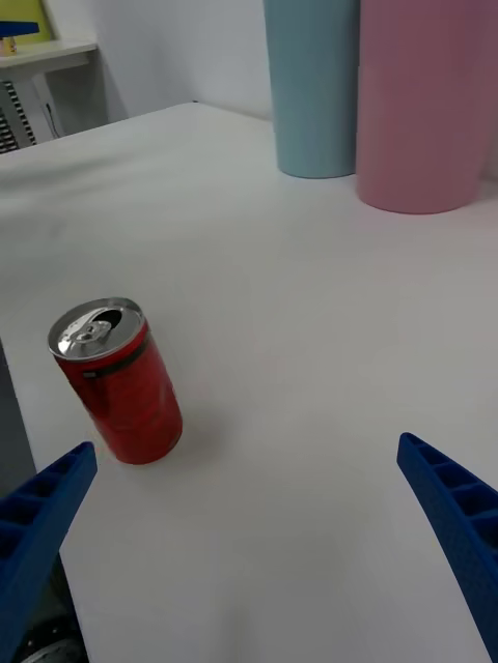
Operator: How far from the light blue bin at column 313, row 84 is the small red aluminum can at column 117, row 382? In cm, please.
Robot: approximately 48.0 cm
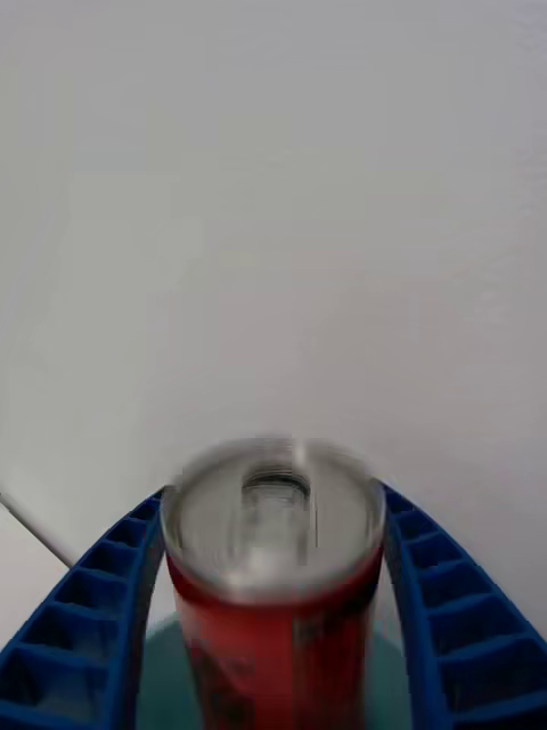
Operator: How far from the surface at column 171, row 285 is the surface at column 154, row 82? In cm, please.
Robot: approximately 9.7 cm
